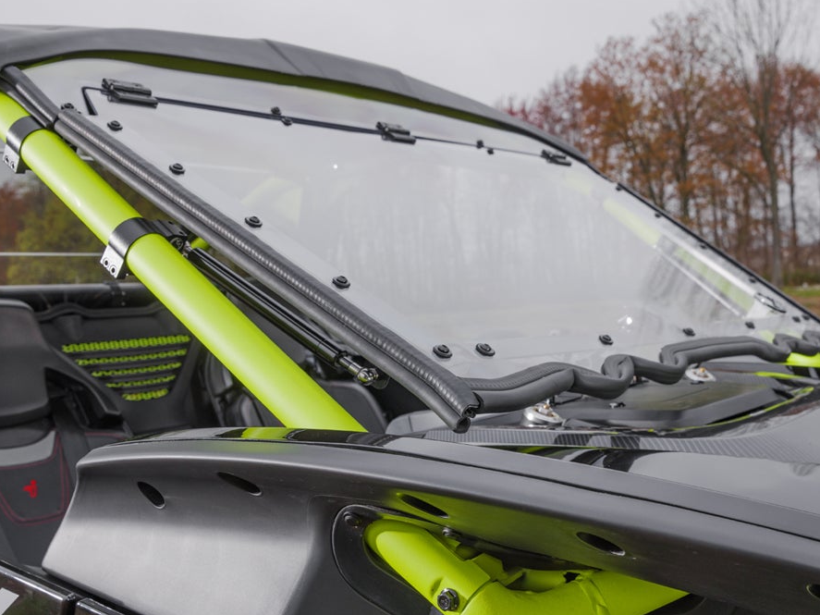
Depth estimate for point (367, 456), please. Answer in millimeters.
~1094 millimeters
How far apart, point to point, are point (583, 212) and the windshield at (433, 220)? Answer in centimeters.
~33.5 centimeters
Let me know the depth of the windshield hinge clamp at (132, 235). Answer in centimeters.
~134.6 centimeters
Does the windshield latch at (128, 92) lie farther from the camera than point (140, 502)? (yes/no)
yes
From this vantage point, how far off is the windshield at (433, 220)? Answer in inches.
~65.9 inches
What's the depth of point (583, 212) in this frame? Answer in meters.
~1.908 meters
